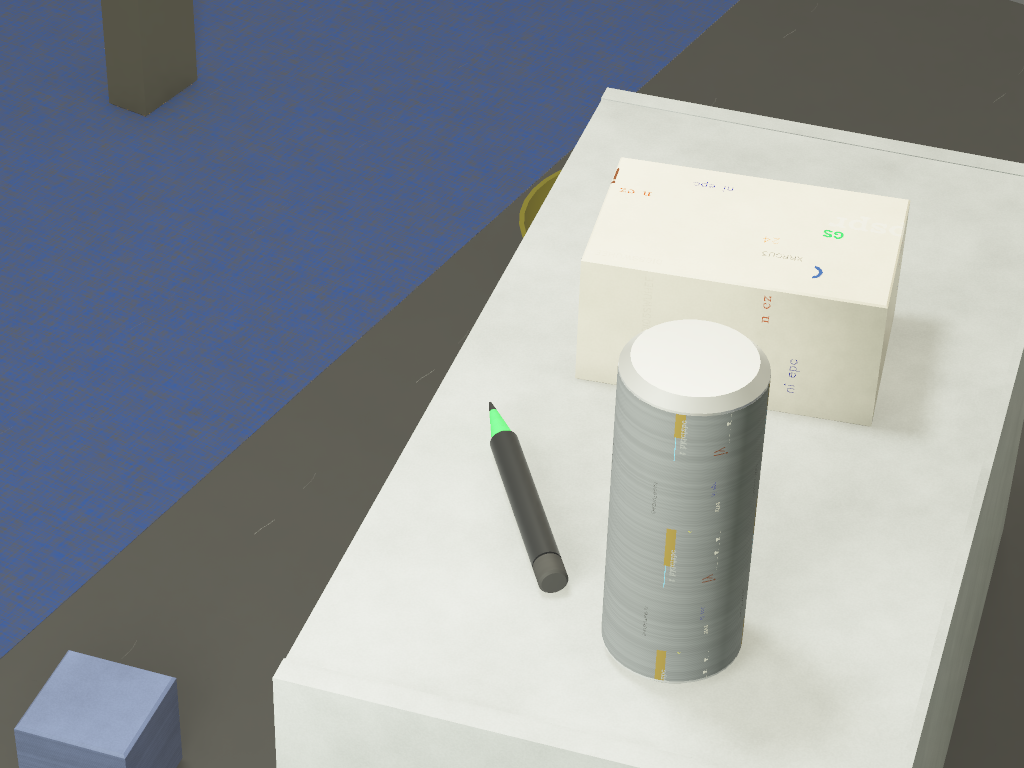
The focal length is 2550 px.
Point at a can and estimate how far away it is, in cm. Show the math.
Position in the image: (683, 499)
Endpoints: (674, 682), (697, 320)
Size in pixels = √((697 - 674)² + (682 - 320)²) = 363 px
Real size ≈ 13.8 cm
Depth = focal length × real size / size in pixels = 2550 × 13.8 / 363 = 96.9 cm
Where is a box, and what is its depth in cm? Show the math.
Position in the image: (748, 278)
Endpoints: (581, 267), (893, 313)
Size in pixels = √((893 - 581)² + (313 - 267)²) = 315 px
Real size ≈ 12.9 cm
Depth = focal length × real size / size in pixels = 2550 × 12.9 / 315 = 104.4 cm
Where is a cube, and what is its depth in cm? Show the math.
Position in the image: (101, 718)
Endpoints: (28, 709), (178, 709)
Size in pixels = 178 - 28 = 150 px
Real size ≈ 7.0 cm
Depth = focal length × real size / size in pixels = 2550 × 7.0 / 150 = 119.0 cm
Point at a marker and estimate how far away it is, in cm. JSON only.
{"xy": [526, 506], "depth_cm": 100.5}
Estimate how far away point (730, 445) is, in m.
0.874
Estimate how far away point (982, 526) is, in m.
1.082
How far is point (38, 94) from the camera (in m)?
3.515
